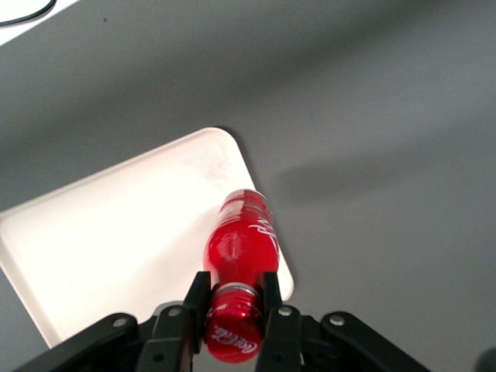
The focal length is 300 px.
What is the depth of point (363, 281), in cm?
42.0
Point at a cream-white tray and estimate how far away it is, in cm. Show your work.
Location: (111, 243)
Edges: (104, 170), (159, 303)
Size in pixels = √((159 − 104)² + (303 − 170)²) = 144 px
Actual size ≈ 20.2 cm
Distance = focal length × actual size / size in pixels = 300 × 20.2 / 144 = 42.1 cm
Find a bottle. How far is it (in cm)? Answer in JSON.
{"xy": [242, 249], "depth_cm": 17.0}
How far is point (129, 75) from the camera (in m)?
0.370
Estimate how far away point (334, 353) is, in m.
0.095
